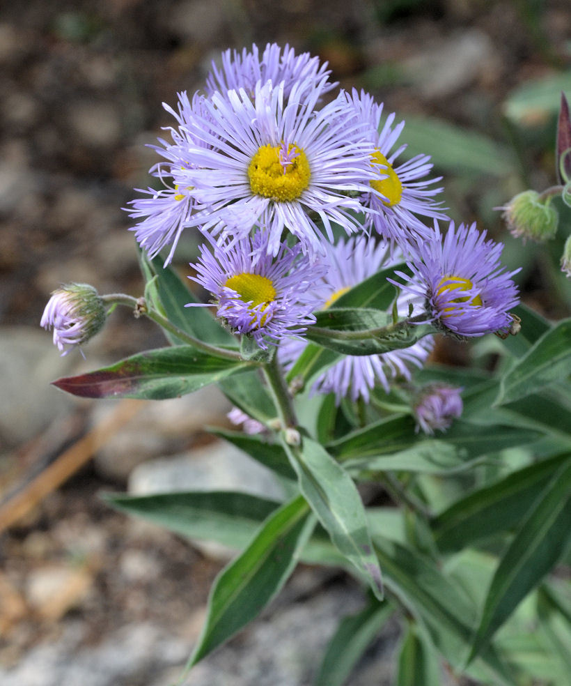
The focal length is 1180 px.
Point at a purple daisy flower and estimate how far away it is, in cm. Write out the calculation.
Pixel: (278, 164)
Edges: (185, 148), (372, 178)
Span in the image = sqrt((372 - 185)^2 + (178 - 148)^2) = 189 px
Actual span ≈ 3.7 cm
Depth = focal length * actual span / span in the image = 1180 * 3.7 / 189 = 23.1 cm
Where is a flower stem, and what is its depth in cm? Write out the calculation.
Pixel: (170, 326)
Edges: (102, 295), (257, 364)
Span in the image = sqrt((257 - 102)^2 + (364 - 295)^2) = 170 px
Actual span ≈ 3.6 cm
Depth = focal length * actual span / span in the image = 1180 * 3.6 / 170 = 25.0 cm
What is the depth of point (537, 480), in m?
0.322
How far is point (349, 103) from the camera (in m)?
0.233
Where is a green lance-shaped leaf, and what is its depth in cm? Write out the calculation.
Pixel: (407, 439)
Edges: (329, 443), (538, 435)
Span in the image = sqrt((538 - 329)^2 + (443 - 435)^2) = 209 px
Actual span ≈ 5.1 cm
Depth = focal length * actual span / span in the image = 1180 * 5.1 / 209 = 28.8 cm
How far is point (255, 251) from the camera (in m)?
0.225
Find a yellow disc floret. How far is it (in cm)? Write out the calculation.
Pixel: (279, 173)
Edges: (248, 172), (310, 173)
Span in the image = sqrt((310 - 248)^2 + (173 - 172)^2) = 62 px
Actual span ≈ 1.2 cm
Depth = focal length * actual span / span in the image = 1180 * 1.2 / 62 = 22.8 cm
